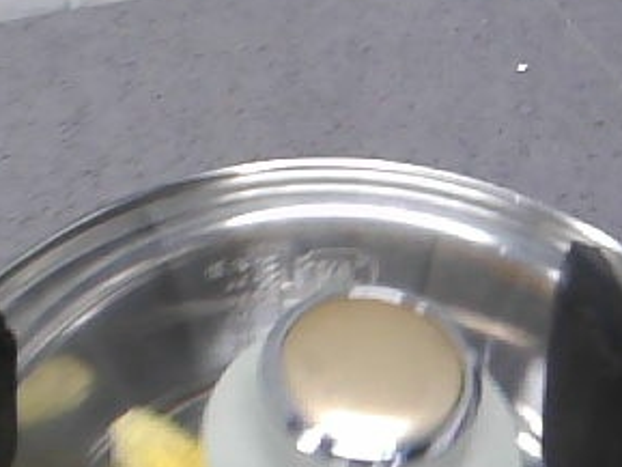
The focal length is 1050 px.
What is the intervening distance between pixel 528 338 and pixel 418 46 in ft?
0.96

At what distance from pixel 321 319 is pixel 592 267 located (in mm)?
116

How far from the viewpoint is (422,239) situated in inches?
13.20

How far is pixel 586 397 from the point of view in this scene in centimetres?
10.6

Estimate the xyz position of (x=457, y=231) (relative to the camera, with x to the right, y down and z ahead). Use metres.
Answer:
(0.046, -0.001, 0.331)

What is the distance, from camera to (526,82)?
57.3cm

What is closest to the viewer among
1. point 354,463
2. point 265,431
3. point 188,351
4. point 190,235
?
point 354,463

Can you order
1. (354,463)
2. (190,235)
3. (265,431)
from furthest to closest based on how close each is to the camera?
(190,235) → (265,431) → (354,463)

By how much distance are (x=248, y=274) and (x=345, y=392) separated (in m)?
0.13

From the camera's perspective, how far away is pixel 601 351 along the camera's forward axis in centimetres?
10.5

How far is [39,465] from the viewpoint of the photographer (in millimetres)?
312

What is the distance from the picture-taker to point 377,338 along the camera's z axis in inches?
8.75

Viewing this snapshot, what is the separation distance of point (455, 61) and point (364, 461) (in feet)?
1.34

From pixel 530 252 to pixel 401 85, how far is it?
0.26 meters

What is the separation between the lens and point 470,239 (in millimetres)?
330

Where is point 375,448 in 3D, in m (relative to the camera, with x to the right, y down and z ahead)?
(0.012, 0.041, 0.207)

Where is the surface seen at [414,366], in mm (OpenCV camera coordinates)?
(21, 27, 218)

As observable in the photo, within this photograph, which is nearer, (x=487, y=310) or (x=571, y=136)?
(x=487, y=310)

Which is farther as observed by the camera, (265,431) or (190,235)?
(190,235)

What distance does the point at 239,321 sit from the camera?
0.35m

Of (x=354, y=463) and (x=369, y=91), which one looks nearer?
(x=354, y=463)

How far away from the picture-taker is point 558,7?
0.62 m

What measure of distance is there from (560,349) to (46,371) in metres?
0.22
